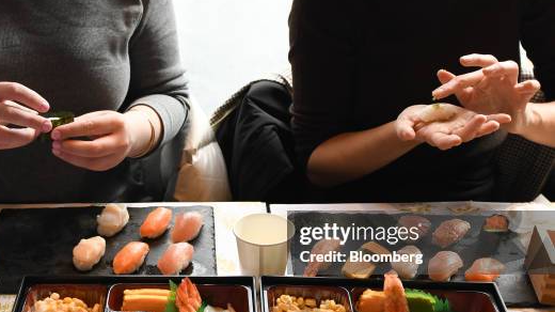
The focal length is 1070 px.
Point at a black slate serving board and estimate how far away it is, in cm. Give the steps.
Location: (463, 248)
Edge pixels: (288, 218), (521, 265)
Apparent span = sqrt((521 - 288)^2 + (265 - 218)^2) = 238 px
True span: about 30.1 cm
Distance = focal length * true span / apparent span = 1070 * 30.1 / 238 = 135.3 cm
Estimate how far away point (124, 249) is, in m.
1.338
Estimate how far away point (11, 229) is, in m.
1.396
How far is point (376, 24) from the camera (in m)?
1.496
